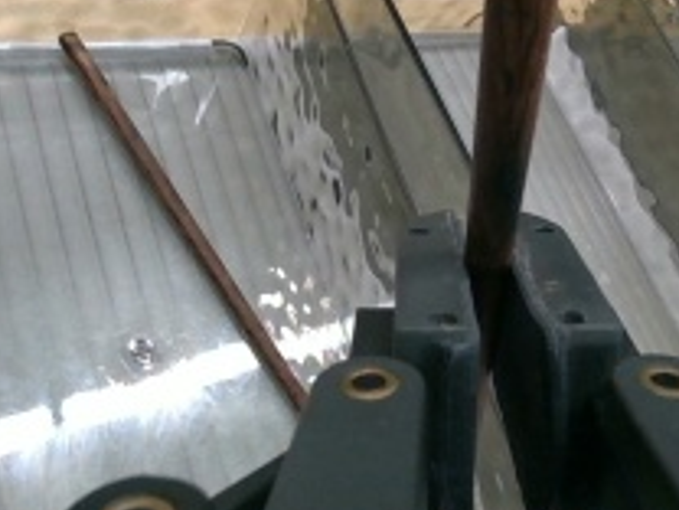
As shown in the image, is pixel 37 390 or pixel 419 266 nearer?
pixel 419 266

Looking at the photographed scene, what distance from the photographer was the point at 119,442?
23.3 cm

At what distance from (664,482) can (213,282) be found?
22.2 centimetres

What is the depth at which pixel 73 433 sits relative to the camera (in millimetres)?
230

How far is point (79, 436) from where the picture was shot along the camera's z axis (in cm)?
23.0

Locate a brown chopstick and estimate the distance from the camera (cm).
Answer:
(523, 57), 7.1 cm

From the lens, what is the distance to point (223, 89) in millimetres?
303

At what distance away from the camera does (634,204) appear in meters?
0.358

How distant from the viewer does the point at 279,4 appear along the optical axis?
0.275 metres

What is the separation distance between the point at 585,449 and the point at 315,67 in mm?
210

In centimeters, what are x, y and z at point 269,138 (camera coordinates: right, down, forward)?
(-2.8, -4.9, 30.2)

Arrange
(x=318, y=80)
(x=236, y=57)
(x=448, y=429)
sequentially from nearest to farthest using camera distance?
1. (x=448, y=429)
2. (x=318, y=80)
3. (x=236, y=57)

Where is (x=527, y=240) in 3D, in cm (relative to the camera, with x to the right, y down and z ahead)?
(2.8, -0.2, 10.1)

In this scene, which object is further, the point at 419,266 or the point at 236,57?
the point at 236,57

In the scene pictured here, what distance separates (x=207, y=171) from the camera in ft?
0.933

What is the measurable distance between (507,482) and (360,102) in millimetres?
128

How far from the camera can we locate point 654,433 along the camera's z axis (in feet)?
0.199
